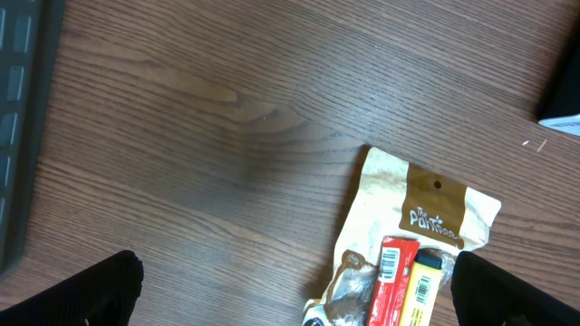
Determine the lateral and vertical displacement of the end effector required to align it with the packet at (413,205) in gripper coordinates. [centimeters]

11.0 centimetres to the right and 7.7 centimetres down

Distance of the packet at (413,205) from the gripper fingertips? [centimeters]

Approx. 20.1 centimetres

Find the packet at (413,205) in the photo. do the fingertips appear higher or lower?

Lower

